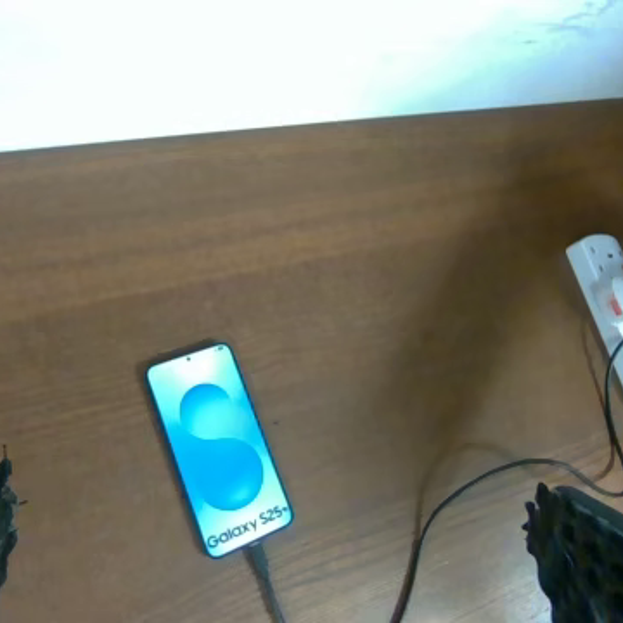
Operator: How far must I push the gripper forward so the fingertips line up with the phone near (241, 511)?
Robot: 26 centimeters
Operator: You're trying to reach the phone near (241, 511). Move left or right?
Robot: left
